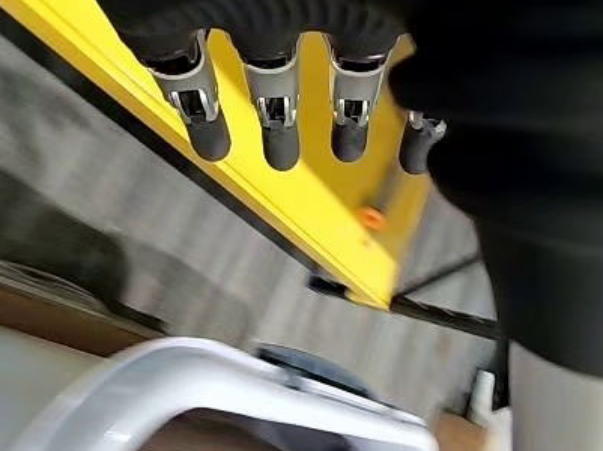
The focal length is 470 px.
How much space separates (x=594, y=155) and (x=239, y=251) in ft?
2.35

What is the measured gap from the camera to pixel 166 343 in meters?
0.18

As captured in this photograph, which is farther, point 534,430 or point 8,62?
point 8,62

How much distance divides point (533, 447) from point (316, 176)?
557mm

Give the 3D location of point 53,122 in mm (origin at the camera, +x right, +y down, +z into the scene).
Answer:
(-263, -108, 512)

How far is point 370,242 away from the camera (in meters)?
0.74

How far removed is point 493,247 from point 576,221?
0.49 inches

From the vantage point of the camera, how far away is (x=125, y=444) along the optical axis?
0.15 meters

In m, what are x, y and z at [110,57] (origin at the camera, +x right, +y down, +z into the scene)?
(-0.151, -0.132, 0.385)

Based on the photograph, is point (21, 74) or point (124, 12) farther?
point (21, 74)

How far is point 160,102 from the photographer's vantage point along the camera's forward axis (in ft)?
1.37

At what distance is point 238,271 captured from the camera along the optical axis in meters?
0.76

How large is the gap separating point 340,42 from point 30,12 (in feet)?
1.08

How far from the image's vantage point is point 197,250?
68.9cm

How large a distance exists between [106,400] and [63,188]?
17.41 inches

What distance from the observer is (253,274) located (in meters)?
0.79

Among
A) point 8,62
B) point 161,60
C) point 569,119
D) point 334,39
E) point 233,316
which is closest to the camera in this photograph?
point 569,119

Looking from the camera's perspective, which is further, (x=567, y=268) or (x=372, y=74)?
(x=372, y=74)

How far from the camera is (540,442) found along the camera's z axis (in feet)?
0.21

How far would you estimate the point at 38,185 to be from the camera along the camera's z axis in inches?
20.10

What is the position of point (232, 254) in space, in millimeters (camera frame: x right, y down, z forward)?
(-109, 47, 741)

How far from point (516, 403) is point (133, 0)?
3.68 inches

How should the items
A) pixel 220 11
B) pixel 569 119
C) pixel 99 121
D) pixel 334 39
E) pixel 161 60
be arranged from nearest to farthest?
pixel 569 119 → pixel 220 11 → pixel 334 39 → pixel 161 60 → pixel 99 121
